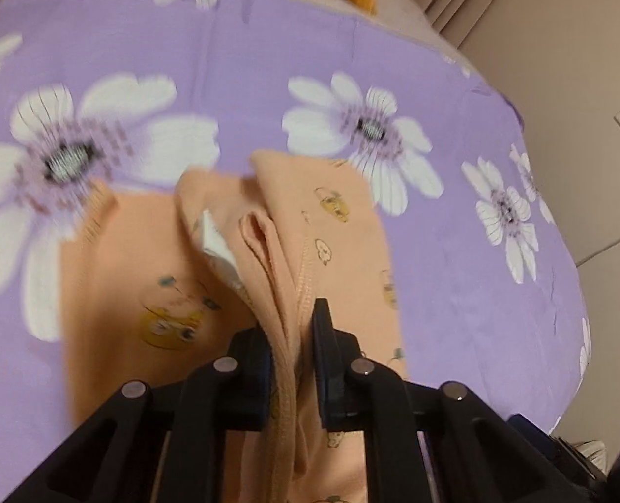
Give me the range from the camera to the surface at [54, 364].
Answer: The surface at [54, 364] sits about 0.115 meters away.
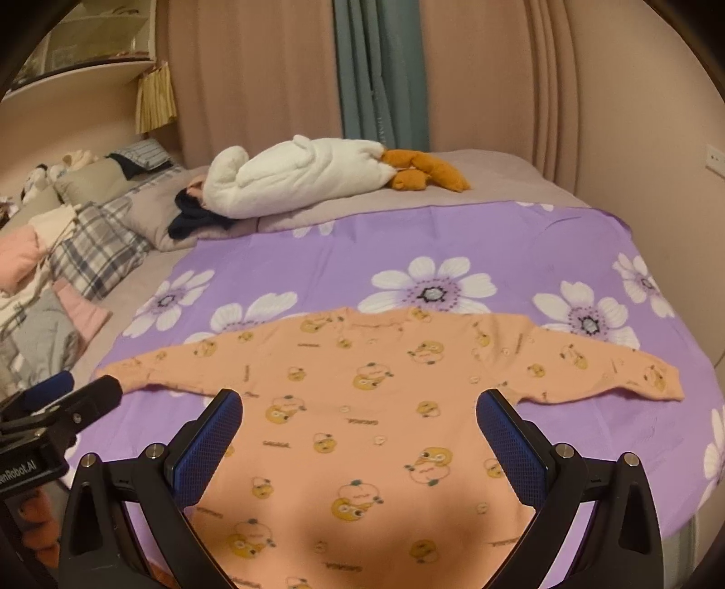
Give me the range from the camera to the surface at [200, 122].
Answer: The surface at [200, 122] sits about 1.149 meters away.
